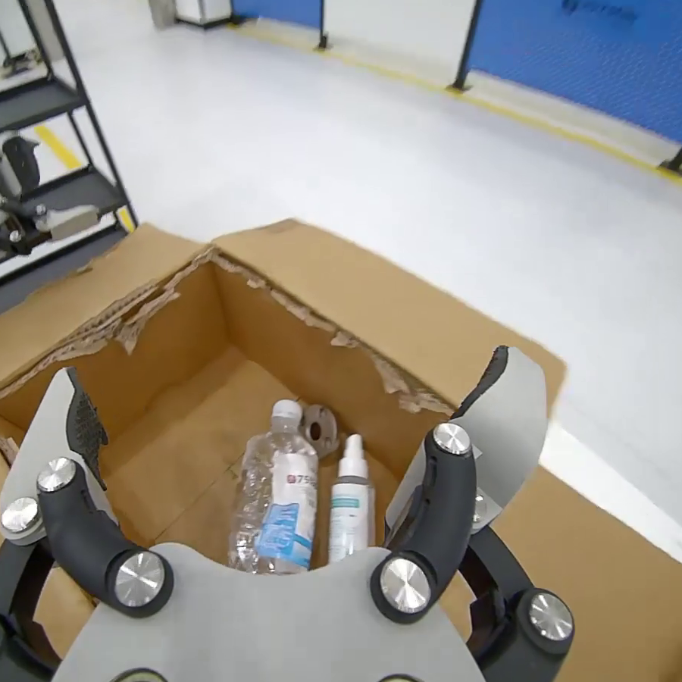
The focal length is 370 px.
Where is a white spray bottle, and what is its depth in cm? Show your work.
Position in the image: (349, 508)
Edges: (330, 498), (374, 499)
Size in pixels = √((374 - 330)² + (499 - 498)²) = 44 px
Actual size ≈ 4.0 cm
Distance from the camera = focal length × actual size / size in pixels = 370 × 4.0 / 44 = 33.6 cm
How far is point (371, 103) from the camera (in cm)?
238.1
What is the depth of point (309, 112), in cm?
233.0
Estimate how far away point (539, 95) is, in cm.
215.7
